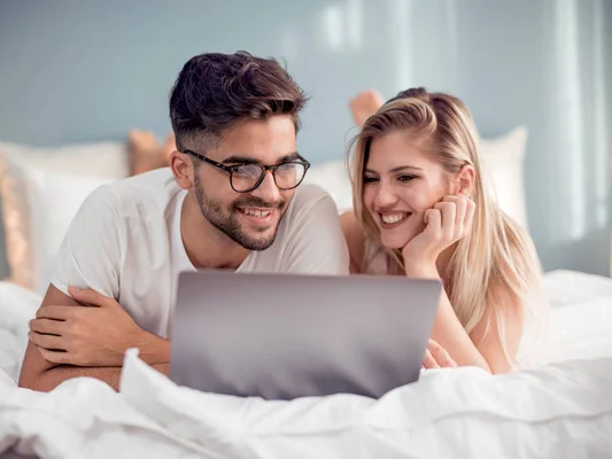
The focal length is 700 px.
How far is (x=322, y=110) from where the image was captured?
3.23m

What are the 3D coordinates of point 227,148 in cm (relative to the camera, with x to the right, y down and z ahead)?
(-17, -17, 150)

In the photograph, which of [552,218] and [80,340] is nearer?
[80,340]

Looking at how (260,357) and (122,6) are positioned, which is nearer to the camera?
(260,357)

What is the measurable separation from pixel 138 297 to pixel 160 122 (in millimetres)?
1538

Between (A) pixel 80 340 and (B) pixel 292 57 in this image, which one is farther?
(B) pixel 292 57

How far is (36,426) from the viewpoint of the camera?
0.95 meters

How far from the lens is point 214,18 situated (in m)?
3.06

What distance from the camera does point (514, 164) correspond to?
3.17m

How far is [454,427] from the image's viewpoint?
1.00 meters

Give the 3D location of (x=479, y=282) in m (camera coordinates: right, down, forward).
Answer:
(0.45, 0.14, 1.83)

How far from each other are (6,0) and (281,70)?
1808mm

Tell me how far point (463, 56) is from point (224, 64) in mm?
2148

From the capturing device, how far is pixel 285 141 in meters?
1.50

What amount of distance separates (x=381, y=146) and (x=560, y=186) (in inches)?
82.0

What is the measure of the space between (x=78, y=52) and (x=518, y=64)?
6.80 ft

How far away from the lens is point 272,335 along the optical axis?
1.04 metres

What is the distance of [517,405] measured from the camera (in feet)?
3.44

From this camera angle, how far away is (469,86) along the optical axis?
11.2 ft

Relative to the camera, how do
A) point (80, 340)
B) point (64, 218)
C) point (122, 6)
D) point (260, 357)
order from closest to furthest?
point (260, 357), point (80, 340), point (64, 218), point (122, 6)

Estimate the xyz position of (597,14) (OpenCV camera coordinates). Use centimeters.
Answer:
(148, -109, 357)

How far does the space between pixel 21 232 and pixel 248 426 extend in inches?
77.6

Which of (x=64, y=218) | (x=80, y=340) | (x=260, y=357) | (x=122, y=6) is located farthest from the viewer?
(x=122, y=6)
